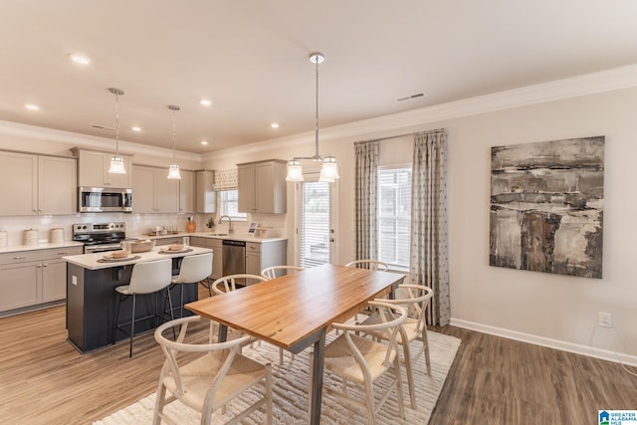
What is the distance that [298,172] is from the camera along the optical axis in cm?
253

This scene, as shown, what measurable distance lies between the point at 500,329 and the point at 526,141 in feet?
7.00

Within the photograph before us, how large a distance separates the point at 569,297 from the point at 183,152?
276 inches

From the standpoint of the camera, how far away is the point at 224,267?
5609 mm

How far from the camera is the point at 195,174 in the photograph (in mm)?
6625

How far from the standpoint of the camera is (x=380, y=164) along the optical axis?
425cm

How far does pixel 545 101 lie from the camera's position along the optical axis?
312 cm

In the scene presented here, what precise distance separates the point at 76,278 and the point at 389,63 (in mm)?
3817

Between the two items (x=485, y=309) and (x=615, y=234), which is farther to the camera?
(x=485, y=309)

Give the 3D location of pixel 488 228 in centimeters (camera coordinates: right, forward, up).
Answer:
(199, 348, -19)

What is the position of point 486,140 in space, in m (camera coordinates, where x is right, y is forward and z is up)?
(1.96, 3.46, 0.84)

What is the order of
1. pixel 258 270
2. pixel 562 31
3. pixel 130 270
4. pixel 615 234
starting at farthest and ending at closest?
pixel 258 270 → pixel 130 270 → pixel 615 234 → pixel 562 31

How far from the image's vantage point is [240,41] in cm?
229

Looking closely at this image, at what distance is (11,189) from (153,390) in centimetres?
404

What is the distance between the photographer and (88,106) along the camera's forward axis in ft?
12.0

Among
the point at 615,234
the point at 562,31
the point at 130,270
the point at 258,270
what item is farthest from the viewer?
the point at 258,270

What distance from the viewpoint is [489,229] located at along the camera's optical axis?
346cm

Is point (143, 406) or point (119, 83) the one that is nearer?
point (143, 406)

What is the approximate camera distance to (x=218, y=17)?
2.01 metres

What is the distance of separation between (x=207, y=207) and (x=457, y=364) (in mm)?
5540

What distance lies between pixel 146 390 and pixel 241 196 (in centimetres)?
374

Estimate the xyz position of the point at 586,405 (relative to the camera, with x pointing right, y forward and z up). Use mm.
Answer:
(2019, 2229, -1453)

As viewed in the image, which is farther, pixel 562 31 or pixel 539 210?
pixel 539 210
